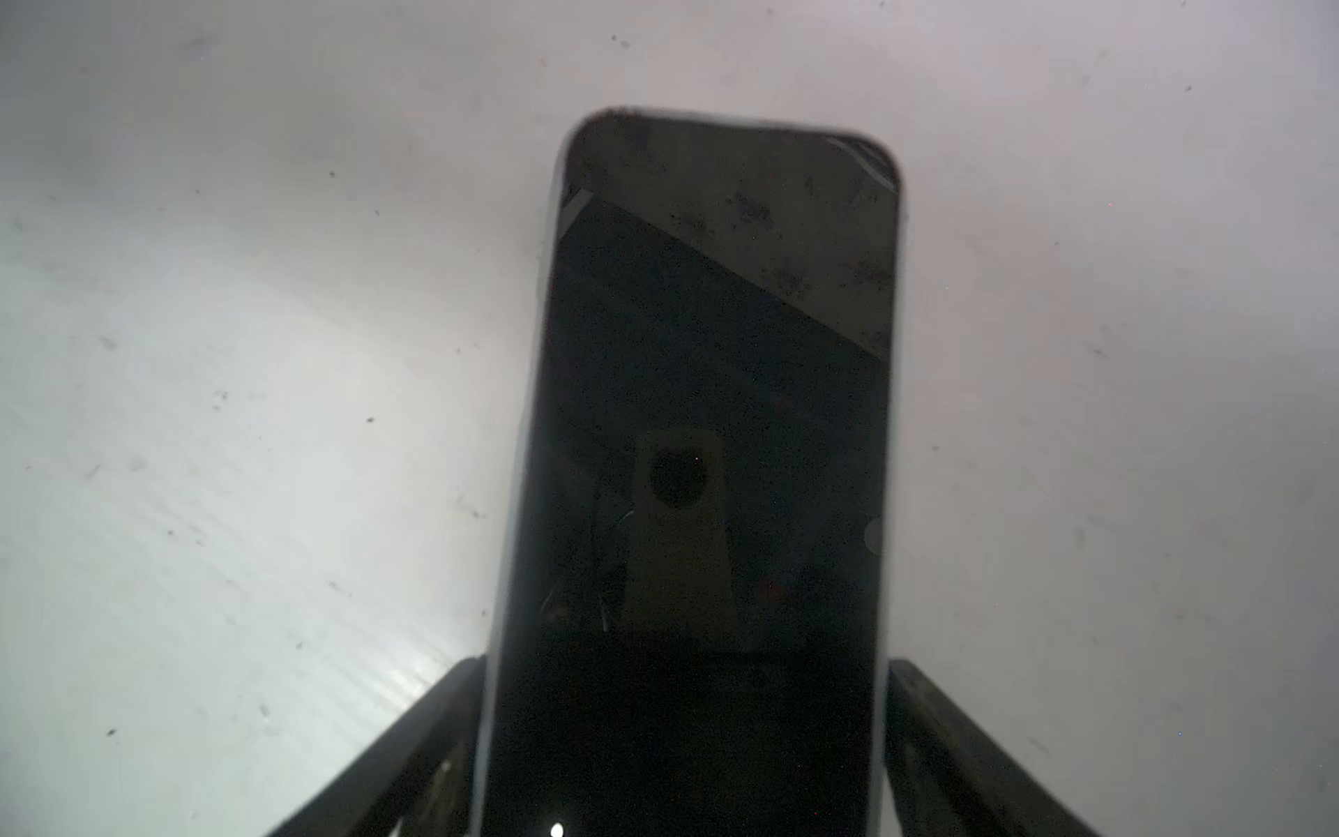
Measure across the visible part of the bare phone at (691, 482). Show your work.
Real span ≈ 7.2 cm
Endpoints: (518, 470), (884, 496)
Span in pixels = √((884 - 518)² + (496 - 470)²) = 367 px
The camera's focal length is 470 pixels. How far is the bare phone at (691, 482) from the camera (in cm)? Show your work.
Depth = focal length · real span / span in pixels = 470 · 7.2 / 367 = 9.2 cm
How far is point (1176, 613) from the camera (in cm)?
10.1
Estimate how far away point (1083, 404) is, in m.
0.105
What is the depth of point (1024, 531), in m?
0.102
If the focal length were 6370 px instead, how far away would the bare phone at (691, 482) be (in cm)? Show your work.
Depth = focal length · real span / span in pixels = 6370 · 7.2 / 367 = 125.0 cm
